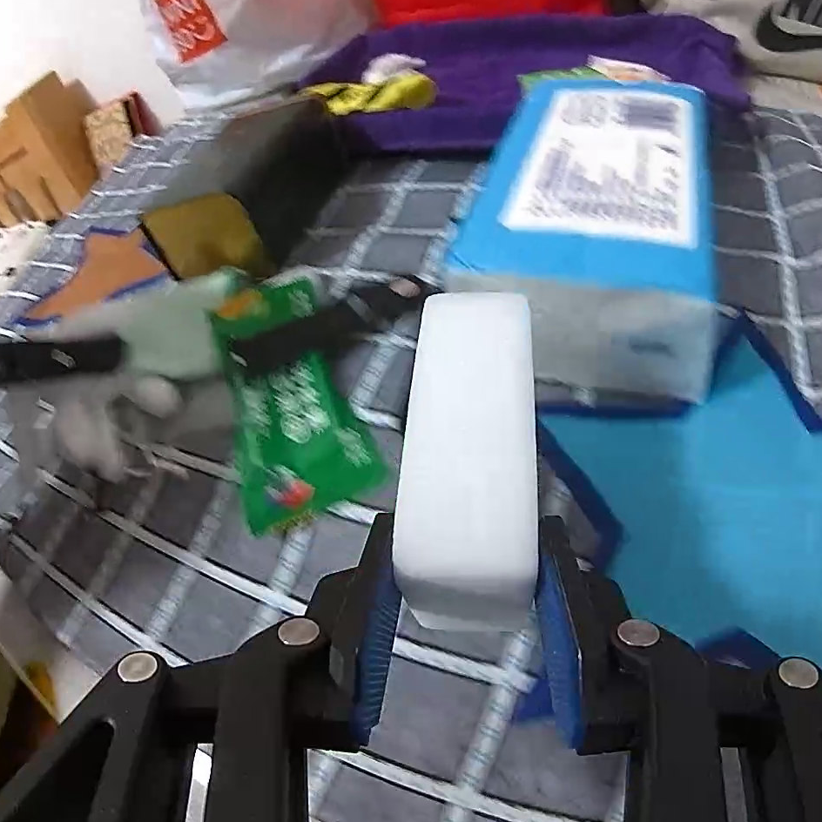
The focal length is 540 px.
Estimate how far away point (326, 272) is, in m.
0.271
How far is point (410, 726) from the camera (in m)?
0.138
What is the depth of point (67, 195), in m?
0.794
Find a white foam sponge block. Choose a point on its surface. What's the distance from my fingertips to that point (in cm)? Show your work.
Where the fingertips would meet: at (473, 542), depth ≈ 12.9 cm
White foam sponge block: at (465, 554), depth ≈ 10.2 cm
Ahead = object depth - fingertip depth = 10.2 - 12.9 = -2.7 cm
Right of the fingertips ≈ -0.2 cm
Down from the fingertips ≈ -0.5 cm
Straight-line distance = √(ahead² + right² + down²) = √((-2.7)² + (-0.2)² + (-0.5)²) = 2.8 cm
